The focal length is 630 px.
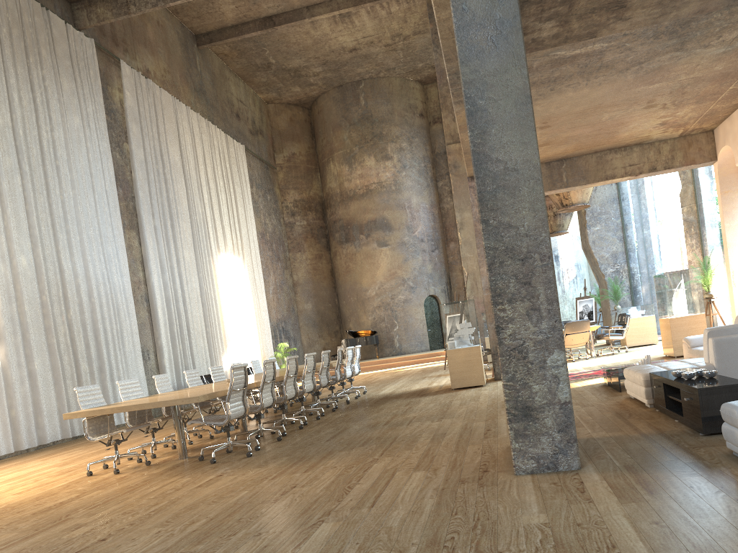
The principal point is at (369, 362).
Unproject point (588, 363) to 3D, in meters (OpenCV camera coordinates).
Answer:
(4.47, 0.02, 12.90)

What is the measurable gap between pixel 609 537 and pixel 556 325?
171 cm

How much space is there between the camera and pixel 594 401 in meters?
7.42

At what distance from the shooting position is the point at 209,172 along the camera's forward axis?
1954cm

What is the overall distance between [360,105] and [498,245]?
2334cm

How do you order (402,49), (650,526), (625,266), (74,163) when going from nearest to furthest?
1. (650,526)
2. (74,163)
3. (625,266)
4. (402,49)

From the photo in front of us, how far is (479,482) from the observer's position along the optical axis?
4369 mm

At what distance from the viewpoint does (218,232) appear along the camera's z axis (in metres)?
19.4

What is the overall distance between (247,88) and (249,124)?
159 centimetres

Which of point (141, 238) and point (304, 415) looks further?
point (141, 238)

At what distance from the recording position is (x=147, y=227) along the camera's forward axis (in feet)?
50.8

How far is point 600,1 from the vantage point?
15.0 feet

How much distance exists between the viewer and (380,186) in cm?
2564

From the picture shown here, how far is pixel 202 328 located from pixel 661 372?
13773 mm

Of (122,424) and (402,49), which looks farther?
(402,49)

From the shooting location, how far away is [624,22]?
496cm

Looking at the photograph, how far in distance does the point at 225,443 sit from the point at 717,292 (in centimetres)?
2060

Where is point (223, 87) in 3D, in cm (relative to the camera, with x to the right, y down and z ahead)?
(-507, -955, 2200)

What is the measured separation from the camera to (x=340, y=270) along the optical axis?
88.8 feet

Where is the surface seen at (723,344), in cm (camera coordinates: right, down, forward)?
(349, -17, 623)

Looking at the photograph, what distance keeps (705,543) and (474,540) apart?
1.03m

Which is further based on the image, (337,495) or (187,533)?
(337,495)

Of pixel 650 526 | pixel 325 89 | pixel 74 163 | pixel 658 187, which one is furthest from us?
pixel 658 187
